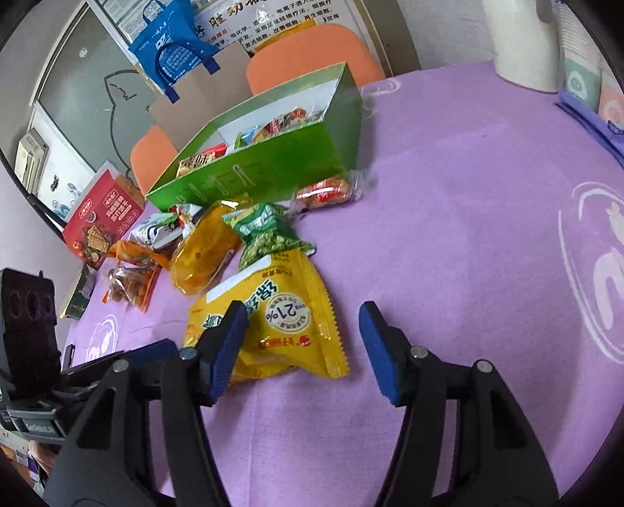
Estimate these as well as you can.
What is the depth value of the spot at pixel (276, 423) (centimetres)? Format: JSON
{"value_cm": 11.2}
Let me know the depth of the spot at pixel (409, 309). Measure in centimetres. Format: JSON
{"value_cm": 12.0}
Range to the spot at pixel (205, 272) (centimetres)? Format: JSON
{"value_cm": 20.0}
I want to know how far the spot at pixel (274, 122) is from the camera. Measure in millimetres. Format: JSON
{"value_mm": 289}
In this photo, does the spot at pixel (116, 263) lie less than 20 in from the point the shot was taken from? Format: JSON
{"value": true}
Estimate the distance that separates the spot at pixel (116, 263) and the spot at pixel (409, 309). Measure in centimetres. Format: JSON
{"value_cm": 35.7}
